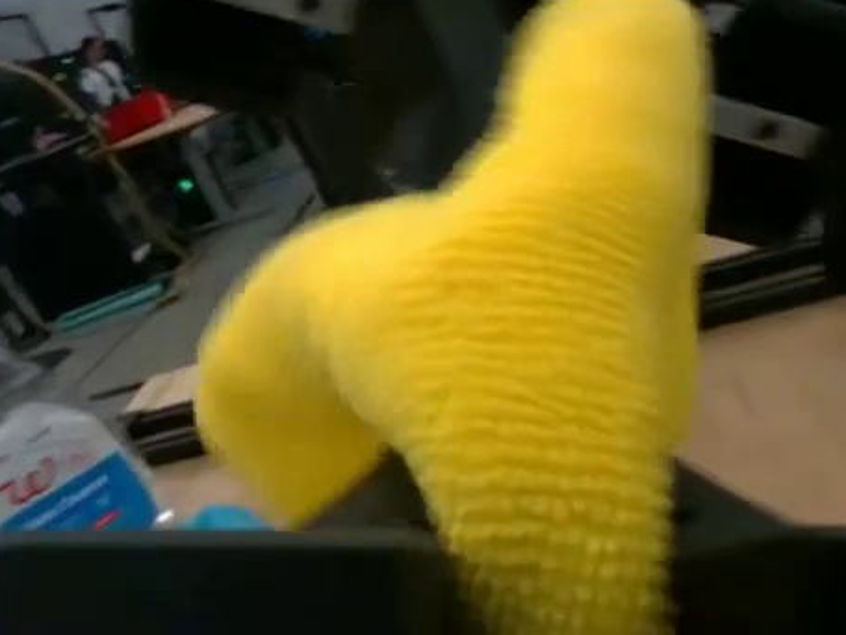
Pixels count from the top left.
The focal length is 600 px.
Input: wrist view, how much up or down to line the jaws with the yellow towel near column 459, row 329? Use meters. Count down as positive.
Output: -0.030
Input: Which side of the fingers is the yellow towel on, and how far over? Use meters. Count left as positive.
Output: 0.010
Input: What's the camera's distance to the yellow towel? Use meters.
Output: 0.066
